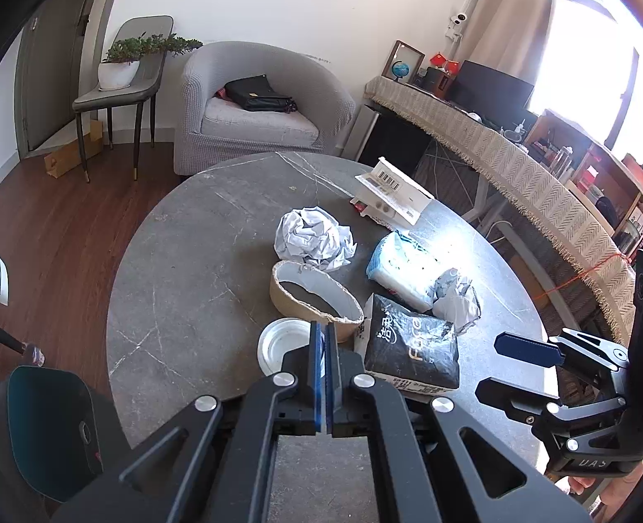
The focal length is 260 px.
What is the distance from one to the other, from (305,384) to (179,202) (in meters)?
0.187

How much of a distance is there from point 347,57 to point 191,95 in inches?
41.74

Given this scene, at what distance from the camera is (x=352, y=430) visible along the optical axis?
66 mm

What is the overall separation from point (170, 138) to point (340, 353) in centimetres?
168.6

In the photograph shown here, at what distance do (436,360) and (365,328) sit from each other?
1.97 inches

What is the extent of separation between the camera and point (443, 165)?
1.446m

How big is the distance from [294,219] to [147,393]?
0.467 ft

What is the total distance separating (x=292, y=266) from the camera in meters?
0.159

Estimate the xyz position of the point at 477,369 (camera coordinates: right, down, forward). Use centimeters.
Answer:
(13.1, 9.1, 17.2)

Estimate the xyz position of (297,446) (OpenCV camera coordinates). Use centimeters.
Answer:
(-1.2, 9.2, 10.3)

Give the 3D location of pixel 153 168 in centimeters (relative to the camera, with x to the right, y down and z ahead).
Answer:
(-86.3, -48.0, 103.8)

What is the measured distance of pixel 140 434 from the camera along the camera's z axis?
0.077 metres

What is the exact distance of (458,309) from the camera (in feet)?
0.576

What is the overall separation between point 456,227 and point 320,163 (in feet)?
0.734

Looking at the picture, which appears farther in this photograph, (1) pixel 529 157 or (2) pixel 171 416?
(1) pixel 529 157

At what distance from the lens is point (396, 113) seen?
1.212 meters

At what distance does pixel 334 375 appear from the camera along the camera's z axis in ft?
0.270

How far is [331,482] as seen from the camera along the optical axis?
9.2 centimetres

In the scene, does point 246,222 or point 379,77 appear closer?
point 246,222

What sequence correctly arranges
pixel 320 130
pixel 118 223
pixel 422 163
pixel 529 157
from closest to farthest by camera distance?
pixel 529 157
pixel 118 223
pixel 320 130
pixel 422 163

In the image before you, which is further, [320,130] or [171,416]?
[320,130]

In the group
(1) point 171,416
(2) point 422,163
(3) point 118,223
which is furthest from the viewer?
(2) point 422,163

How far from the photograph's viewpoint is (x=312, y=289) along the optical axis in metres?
0.169
